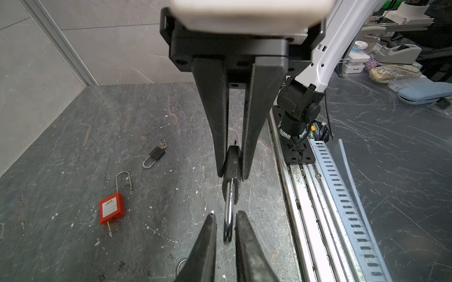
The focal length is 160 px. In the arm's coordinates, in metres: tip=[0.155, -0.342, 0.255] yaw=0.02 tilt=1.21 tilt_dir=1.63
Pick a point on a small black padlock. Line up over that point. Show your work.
Small black padlock: pixel (156, 154)
Going straight down, the gripper lands at: (237, 267)
Error right in the picture ≈ -0.199 m
Error up in the picture ≈ 0.220 m
Picture right, in the arm's axes = (cos(yaw), sin(yaw)) = (cos(0.02), sin(0.02)) = (1.000, 0.020)
Picture up, in the arm's axes = (-sin(yaw), cos(yaw)) = (-0.020, 1.000)
Move = error right × picture right + error up × picture up = -0.199 × (1.000, 0.020) + 0.220 × (-0.020, 1.000) = (-0.203, 0.216) m
Target = tip + move = (0.155, -0.342) + (-0.203, 0.216) = (-0.048, -0.126) m
Length of the move = √((-0.203)² + 0.216²) = 0.296 m
Lined up before the move (within 0.02 m)? 0.296 ≥ 0.02, so no
